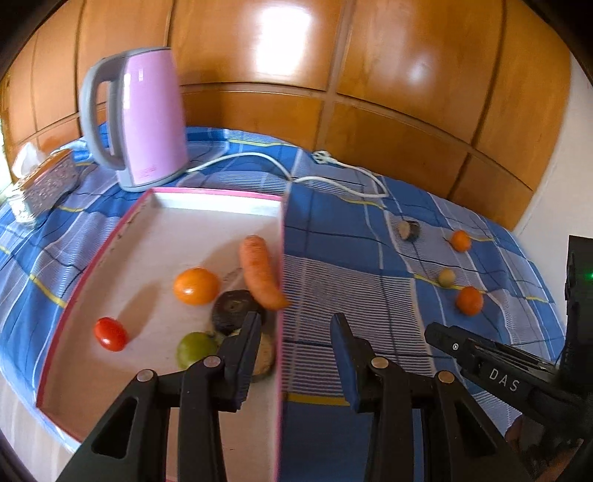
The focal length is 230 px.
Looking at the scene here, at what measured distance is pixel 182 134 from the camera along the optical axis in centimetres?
31.4

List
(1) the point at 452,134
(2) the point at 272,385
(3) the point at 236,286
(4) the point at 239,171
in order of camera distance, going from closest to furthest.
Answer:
1. (2) the point at 272,385
2. (3) the point at 236,286
3. (4) the point at 239,171
4. (1) the point at 452,134

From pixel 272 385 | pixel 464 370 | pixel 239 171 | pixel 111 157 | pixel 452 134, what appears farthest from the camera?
pixel 452 134

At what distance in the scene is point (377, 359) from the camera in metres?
0.077

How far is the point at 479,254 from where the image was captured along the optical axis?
34.3cm

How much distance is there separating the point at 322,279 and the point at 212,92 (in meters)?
0.468

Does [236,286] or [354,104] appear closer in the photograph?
[236,286]

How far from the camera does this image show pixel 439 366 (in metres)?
0.175

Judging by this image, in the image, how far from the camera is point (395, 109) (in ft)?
1.265

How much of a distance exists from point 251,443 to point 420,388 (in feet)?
0.390

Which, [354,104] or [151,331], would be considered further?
[354,104]

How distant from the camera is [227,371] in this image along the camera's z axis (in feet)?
0.246

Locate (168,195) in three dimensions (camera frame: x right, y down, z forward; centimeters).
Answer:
(-17.0, -8.6, 26.7)

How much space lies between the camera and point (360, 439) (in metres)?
0.125

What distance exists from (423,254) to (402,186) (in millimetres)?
222

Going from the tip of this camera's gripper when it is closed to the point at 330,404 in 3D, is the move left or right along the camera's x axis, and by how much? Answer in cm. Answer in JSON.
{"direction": "right", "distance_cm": 2.8}

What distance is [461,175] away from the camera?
462 millimetres

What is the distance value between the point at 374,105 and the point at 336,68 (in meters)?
0.115

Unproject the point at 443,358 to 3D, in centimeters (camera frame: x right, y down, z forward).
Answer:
(15.4, 10.4, 18.2)

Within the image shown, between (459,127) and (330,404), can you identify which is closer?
(330,404)

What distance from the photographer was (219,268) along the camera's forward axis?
22.0 centimetres

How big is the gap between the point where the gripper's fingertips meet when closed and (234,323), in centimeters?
5.2

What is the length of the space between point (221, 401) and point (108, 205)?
14.60 inches

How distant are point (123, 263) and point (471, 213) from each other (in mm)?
731

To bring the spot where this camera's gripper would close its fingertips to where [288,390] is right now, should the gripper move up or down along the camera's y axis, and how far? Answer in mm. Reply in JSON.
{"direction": "down", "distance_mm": 64}

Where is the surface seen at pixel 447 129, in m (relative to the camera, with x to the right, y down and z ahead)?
(0.365, -0.307, 0.388)

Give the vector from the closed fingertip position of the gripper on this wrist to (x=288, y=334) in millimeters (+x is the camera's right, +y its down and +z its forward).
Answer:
(-5, 30, 54)
